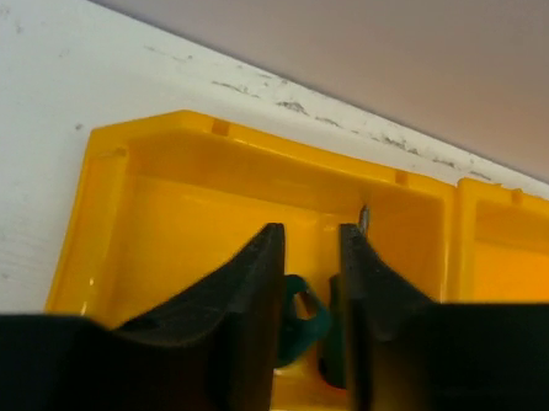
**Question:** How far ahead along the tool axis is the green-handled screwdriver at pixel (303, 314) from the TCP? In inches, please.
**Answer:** ~0.6 inches

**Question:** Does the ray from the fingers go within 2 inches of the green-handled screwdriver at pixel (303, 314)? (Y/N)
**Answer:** N

